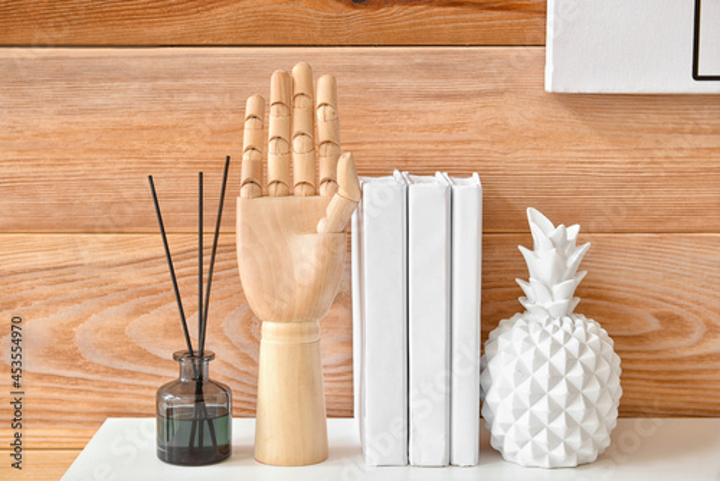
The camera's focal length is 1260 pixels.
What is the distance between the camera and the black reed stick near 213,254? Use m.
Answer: ~0.940 m
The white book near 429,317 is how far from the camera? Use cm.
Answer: ~92.5 cm
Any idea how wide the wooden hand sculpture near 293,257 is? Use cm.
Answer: ~7.8 cm
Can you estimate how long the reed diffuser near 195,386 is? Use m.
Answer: ~0.215 m
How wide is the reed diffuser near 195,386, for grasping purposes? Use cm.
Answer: ~4.9 cm
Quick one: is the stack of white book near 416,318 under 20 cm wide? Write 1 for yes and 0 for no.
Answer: 1
